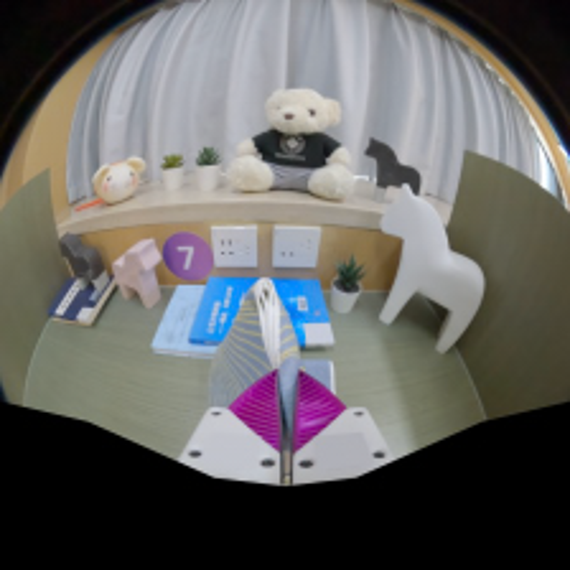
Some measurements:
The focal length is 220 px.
Question: What is the distance between the camera and the spot at (258,436)? Tell me briefly.
Answer: The distance from the camera to the spot at (258,436) is 0.078 m.

Question: What is the distance between the camera and the spot at (108,362)? Tell me briefly.
Answer: The distance from the camera to the spot at (108,362) is 0.288 m.

Question: What is the distance between the camera and the spot at (215,271)? Tell me briefly.
Answer: The distance from the camera to the spot at (215,271) is 0.454 m.

Question: What is the distance between the camera and the spot at (235,441)? Tell me briefly.
Answer: The distance from the camera to the spot at (235,441) is 0.072 m.

Question: What is the distance between the camera and the spot at (161,293)? Tell me briefly.
Answer: The distance from the camera to the spot at (161,293) is 0.450 m.

Question: What is the distance between the camera and the spot at (344,421)? Tell me briefly.
Answer: The distance from the camera to the spot at (344,421) is 0.086 m.

Question: The spot at (192,298) — depth? Tell me briefly.
Answer: The spot at (192,298) lies at roughly 0.425 m from the camera.

